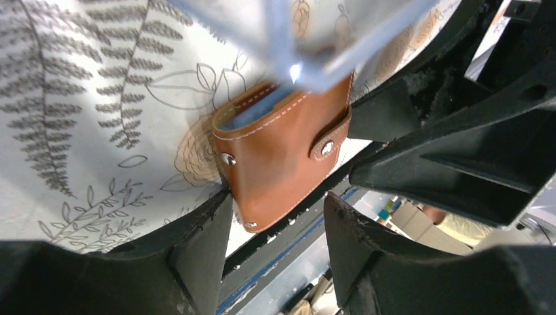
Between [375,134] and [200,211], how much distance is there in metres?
0.132

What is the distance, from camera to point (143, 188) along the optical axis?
0.348 ft

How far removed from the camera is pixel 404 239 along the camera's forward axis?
0.084 m

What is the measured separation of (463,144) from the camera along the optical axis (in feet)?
0.417

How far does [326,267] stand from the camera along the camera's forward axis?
2.286 feet

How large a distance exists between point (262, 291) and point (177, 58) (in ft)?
1.076

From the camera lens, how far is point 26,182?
0.075m

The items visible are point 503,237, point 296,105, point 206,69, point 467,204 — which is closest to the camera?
point 206,69

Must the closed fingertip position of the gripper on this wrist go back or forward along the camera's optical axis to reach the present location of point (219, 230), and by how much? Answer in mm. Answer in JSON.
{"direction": "back", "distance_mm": 35}

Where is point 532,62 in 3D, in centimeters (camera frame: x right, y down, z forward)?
(12.6, -4.9, 13.8)

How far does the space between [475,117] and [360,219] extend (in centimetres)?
7.0

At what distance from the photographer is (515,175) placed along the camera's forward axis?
128 millimetres

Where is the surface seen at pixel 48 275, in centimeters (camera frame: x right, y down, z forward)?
(-2.9, 1.5, 3.5)

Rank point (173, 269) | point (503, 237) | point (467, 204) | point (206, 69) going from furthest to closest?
point (503, 237) > point (467, 204) > point (206, 69) > point (173, 269)

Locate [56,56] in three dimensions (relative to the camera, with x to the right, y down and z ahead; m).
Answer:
(-0.050, -0.023, 0.063)

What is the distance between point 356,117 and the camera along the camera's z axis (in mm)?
184

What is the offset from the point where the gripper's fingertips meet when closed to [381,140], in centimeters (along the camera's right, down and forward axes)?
(7.3, -3.3, 4.5)

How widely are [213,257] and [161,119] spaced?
0.053m

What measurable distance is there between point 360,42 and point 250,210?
0.109 m

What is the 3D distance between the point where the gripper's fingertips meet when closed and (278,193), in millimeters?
5

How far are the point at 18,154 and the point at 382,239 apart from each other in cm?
9.9

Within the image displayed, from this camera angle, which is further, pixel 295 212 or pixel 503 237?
pixel 503 237

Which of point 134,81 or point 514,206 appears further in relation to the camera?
point 514,206

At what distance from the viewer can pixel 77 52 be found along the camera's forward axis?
65 millimetres

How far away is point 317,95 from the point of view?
0.125 metres

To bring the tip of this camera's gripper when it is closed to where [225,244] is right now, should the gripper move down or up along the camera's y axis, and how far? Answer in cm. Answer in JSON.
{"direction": "down", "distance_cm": 1.9}

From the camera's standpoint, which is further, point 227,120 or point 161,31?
point 227,120
